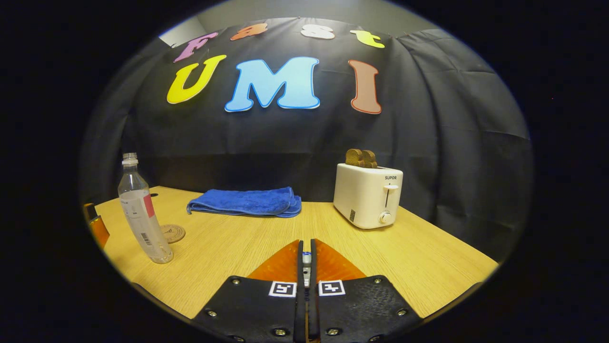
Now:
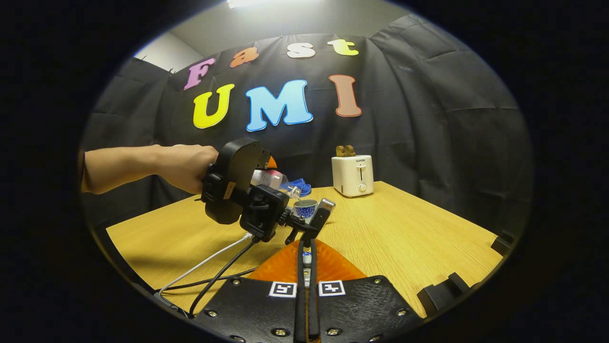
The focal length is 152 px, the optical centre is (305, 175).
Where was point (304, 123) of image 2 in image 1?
[305, 110]
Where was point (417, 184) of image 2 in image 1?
[434, 210]
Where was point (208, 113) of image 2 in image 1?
[185, 86]
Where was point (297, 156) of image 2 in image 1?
[287, 156]
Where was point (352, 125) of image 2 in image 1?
[368, 124]
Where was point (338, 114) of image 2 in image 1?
[353, 106]
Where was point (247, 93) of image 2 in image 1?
[239, 65]
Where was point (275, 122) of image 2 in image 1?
[265, 102]
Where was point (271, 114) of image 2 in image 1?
[263, 92]
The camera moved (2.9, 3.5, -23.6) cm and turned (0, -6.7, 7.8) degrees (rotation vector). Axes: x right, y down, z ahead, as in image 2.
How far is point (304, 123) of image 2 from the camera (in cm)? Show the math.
In image 1: (305, 110)
Lens distortion: too large to triangulate
Depth by eye ≈ 74.0 cm
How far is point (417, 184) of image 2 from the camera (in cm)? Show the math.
In image 1: (434, 210)
Lens distortion: too large to triangulate
Depth by eye ≈ 62.1 cm
